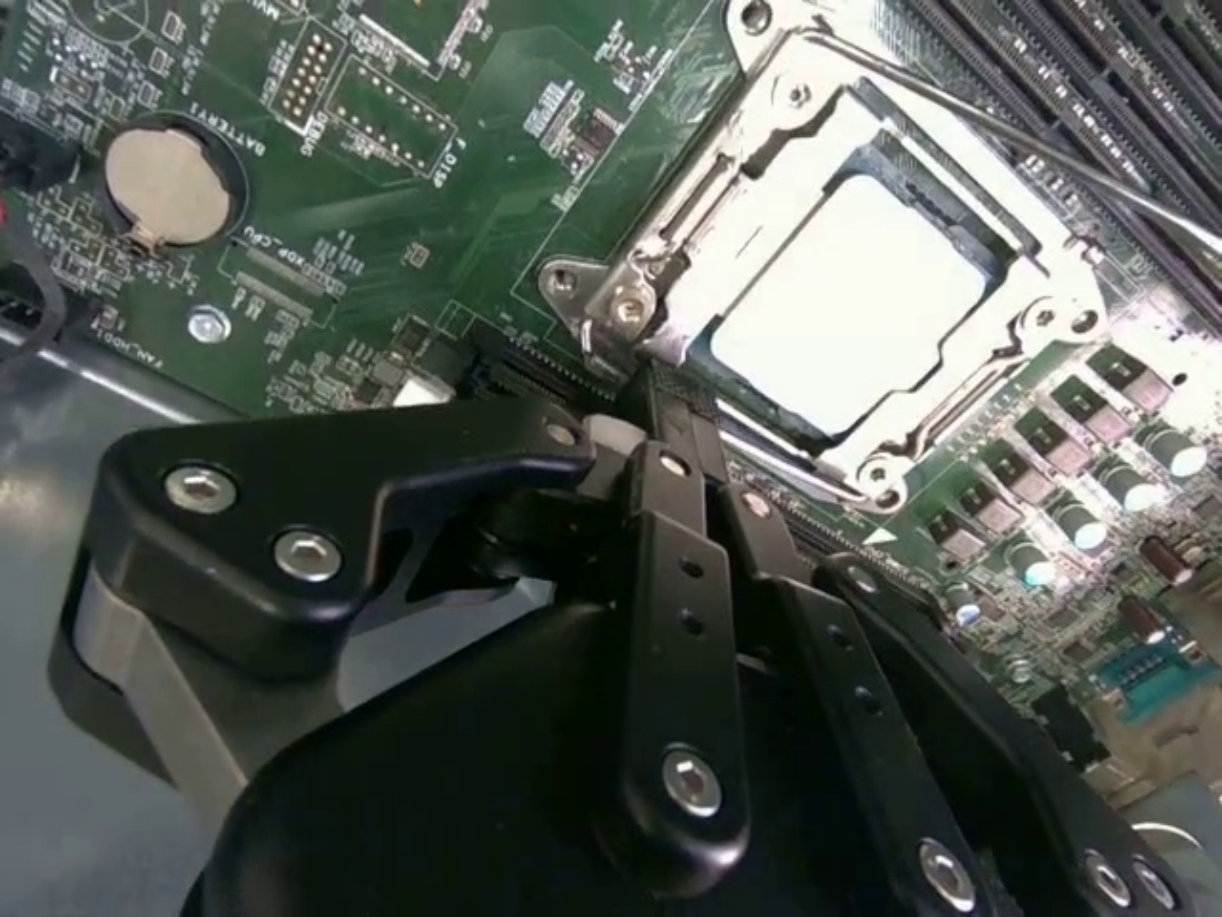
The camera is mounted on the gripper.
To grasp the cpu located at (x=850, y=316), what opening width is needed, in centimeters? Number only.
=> 4.4
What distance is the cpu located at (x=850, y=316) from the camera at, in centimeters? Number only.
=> 14.7
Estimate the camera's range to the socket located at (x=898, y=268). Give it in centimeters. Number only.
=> 14.2
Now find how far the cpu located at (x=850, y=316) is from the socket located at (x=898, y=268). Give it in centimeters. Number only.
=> 1.2
